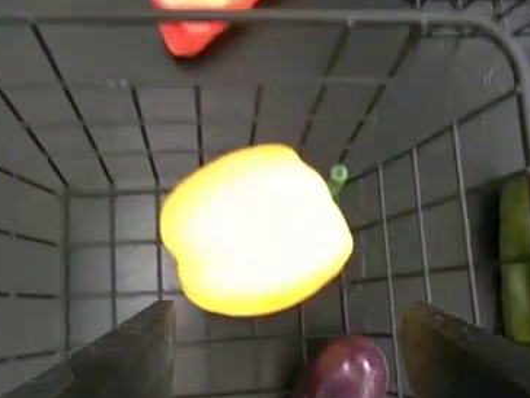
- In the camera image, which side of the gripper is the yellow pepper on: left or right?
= left
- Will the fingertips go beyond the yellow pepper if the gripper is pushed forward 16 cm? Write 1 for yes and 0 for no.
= 1
